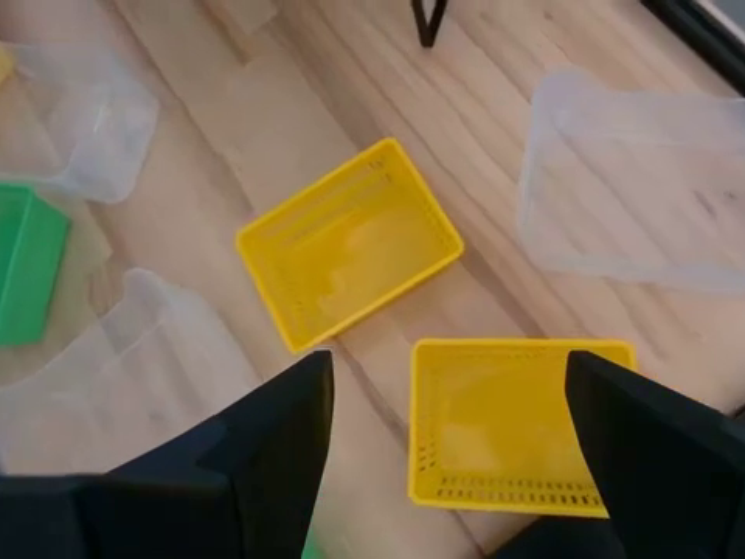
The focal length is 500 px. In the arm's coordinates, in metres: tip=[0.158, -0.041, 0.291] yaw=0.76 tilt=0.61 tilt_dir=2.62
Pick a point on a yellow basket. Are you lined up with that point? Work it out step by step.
Yellow basket: at (359, 238)
Spot straight below the gripper: (496, 391)
Error right in the picture ≈ -0.114 m
Error up in the picture ≈ 0.132 m
Picture right, in the arm's axes = (cos(yaw), sin(yaw)) = (cos(0.76), sin(0.76)) = (0.725, 0.689)
Picture up, in the arm's axes = (-sin(yaw), cos(yaw)) = (-0.689, 0.725)
Move = error right · picture right + error up · picture up = -0.114 · (0.725, 0.689) + 0.132 · (-0.689, 0.725) = (-0.174, 0.017) m
New position = tip + move = (0.158, -0.041) + (-0.174, 0.017) = (-0.016, -0.024) m
Length of the move = √((-0.174)² + 0.017²) = 0.175 m
Lined up (within 0.02 m)? 0.175 ≥ 0.02, so no
